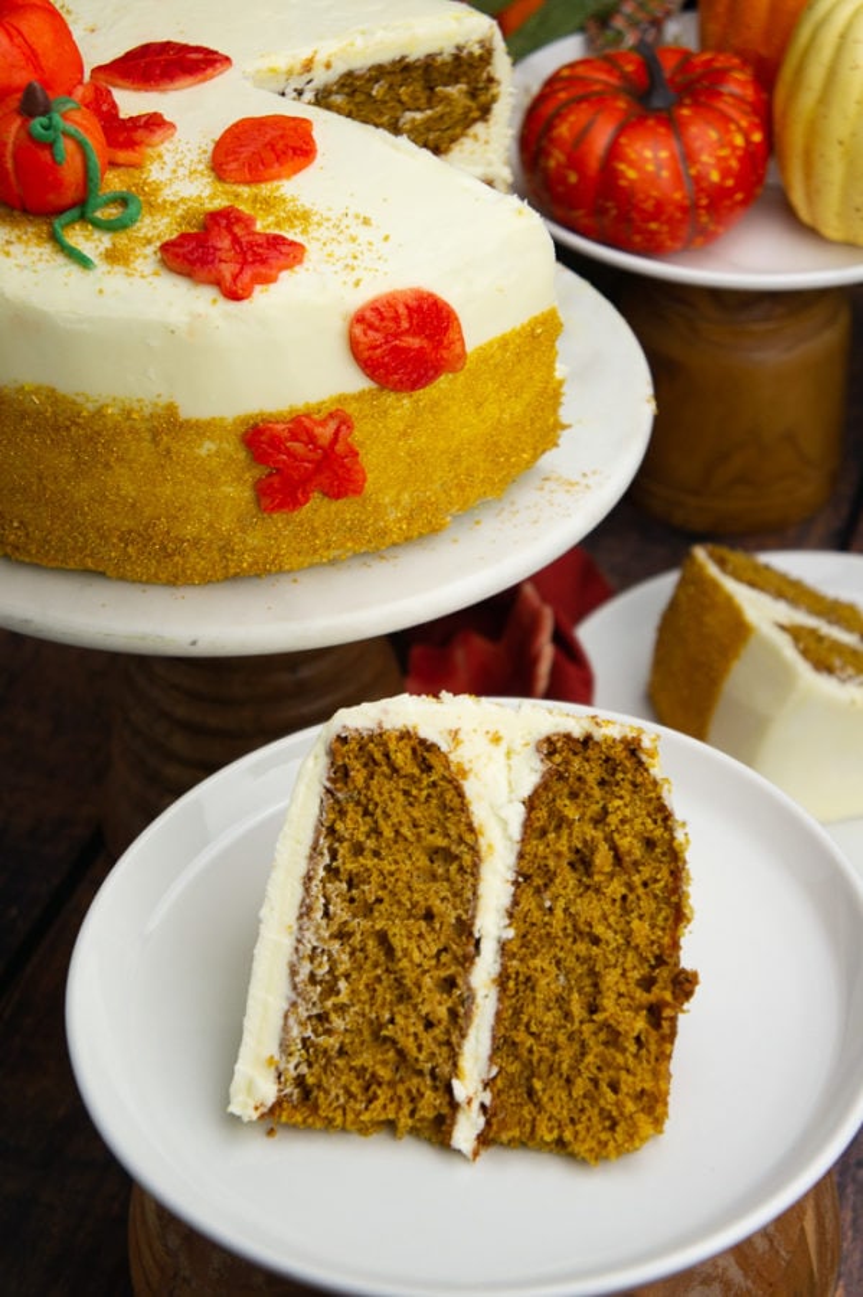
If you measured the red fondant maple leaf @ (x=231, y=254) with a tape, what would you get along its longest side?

My estimate is 38 millimeters.

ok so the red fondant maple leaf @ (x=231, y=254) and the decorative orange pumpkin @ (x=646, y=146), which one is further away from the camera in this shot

The decorative orange pumpkin is farther.

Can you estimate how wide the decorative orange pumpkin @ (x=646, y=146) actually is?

I'd estimate 87 millimeters.

